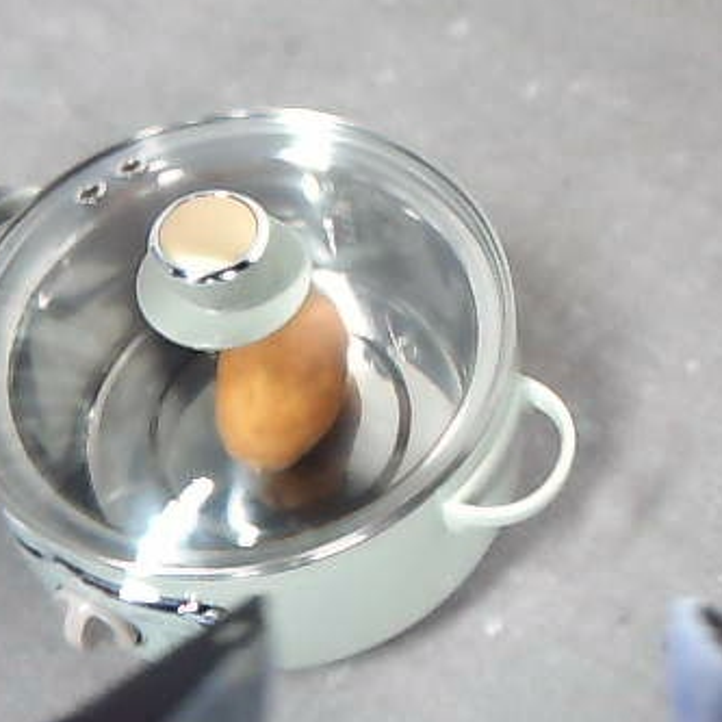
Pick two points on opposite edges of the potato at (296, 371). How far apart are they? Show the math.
Physical size: about 8.0 cm
Opposite edges: (225, 446), (342, 324)
Size in the image = sqrt((342 - 225)^2 + (446 - 324)^2) = 169 px
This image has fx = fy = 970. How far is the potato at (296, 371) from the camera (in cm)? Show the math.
Distance = focal length * physical size / size in the image = 970 * 8.0 / 169 = 45.9 cm
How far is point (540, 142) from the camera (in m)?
0.66
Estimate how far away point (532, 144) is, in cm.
65.4
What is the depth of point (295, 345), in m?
0.45
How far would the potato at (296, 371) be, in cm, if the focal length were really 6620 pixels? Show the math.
Distance = focal length * physical size / size in the image = 6620 * 8.0 / 169 = 313.4 cm
